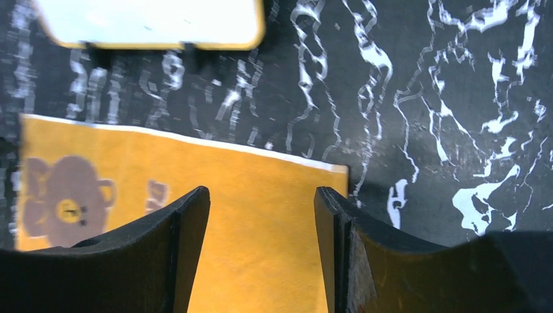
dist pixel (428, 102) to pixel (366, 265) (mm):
191
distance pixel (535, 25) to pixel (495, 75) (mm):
38
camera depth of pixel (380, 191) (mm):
233
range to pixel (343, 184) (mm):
244
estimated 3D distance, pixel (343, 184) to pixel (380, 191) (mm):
31
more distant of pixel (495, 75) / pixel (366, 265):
pixel (495, 75)
